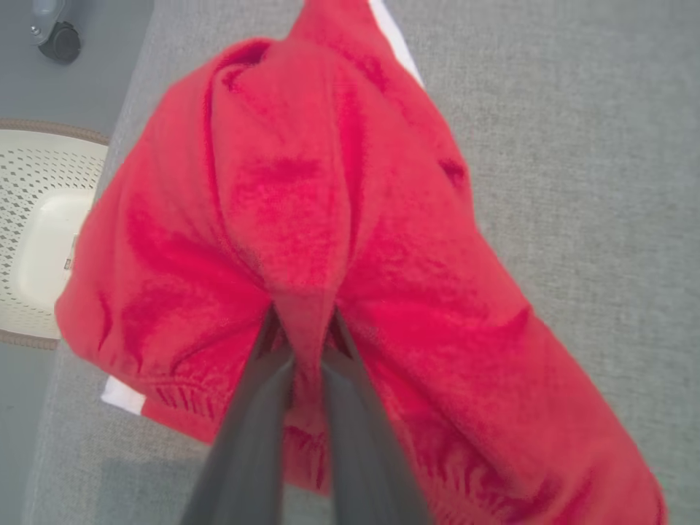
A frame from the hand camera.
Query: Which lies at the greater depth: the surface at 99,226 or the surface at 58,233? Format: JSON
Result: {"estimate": "surface at 58,233"}
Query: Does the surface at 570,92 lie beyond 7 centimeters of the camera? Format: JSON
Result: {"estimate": true}
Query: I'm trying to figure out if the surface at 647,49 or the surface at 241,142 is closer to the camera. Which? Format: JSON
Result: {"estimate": "surface at 241,142"}
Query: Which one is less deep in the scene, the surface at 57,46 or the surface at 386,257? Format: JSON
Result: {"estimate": "surface at 386,257"}
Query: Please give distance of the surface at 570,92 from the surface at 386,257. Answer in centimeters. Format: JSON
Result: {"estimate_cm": 12.7}
